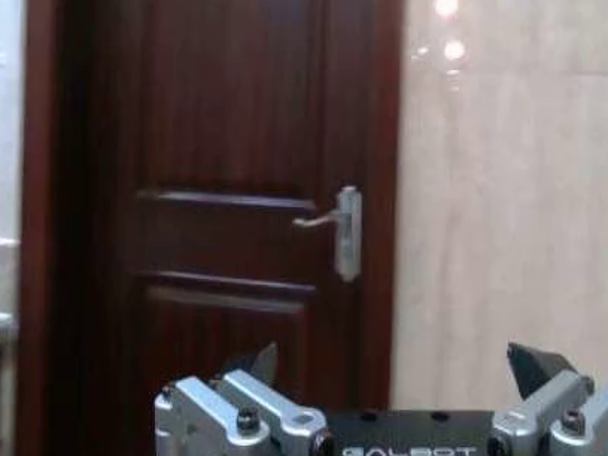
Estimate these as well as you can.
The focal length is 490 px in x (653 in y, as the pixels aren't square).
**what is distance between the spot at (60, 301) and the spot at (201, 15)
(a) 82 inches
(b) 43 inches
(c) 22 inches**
c

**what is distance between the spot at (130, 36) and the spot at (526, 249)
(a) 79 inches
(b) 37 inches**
b

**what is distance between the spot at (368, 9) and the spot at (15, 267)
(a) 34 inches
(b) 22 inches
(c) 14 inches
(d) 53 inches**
a

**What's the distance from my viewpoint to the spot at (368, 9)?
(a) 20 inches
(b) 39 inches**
b

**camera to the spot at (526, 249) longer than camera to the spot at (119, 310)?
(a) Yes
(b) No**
b

